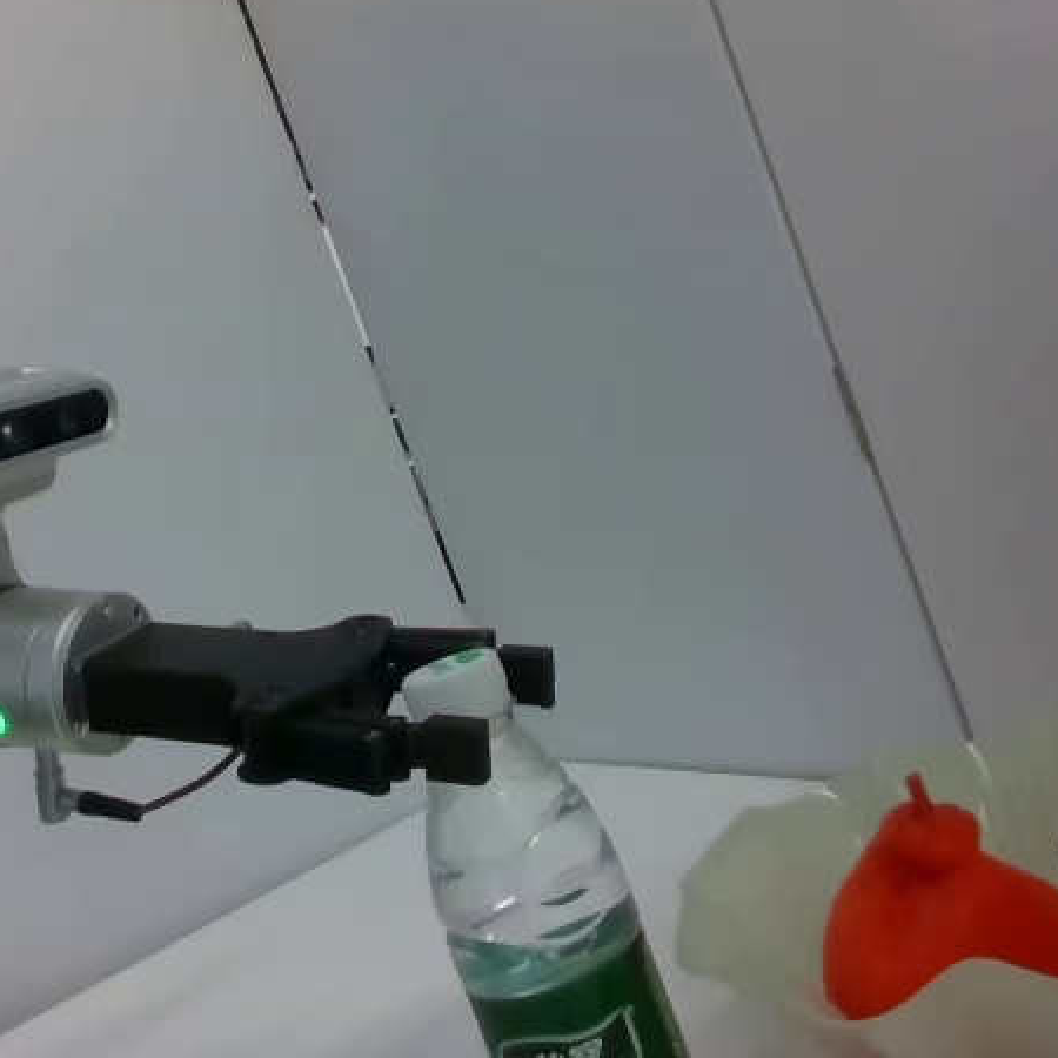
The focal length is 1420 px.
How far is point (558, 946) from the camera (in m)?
0.425
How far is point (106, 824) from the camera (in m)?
0.897
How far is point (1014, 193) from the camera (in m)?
0.558
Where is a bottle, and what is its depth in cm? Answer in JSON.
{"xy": [534, 899], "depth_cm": 42.7}
